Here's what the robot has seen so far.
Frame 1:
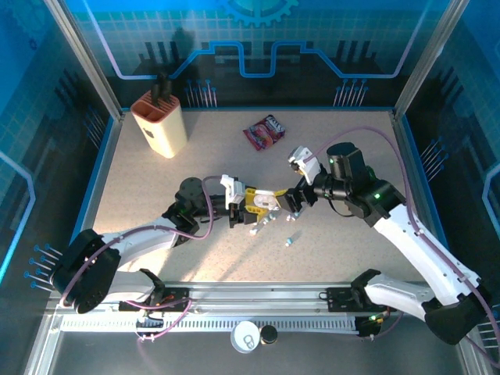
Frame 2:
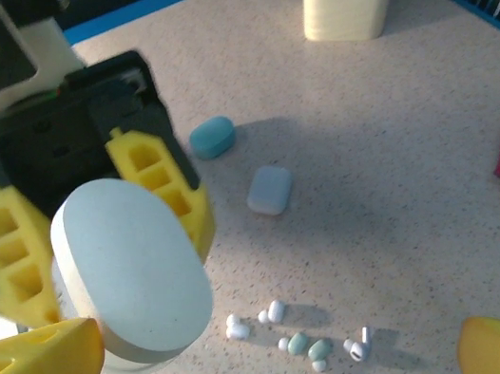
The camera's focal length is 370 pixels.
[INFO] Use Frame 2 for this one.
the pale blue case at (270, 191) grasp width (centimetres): 4.6
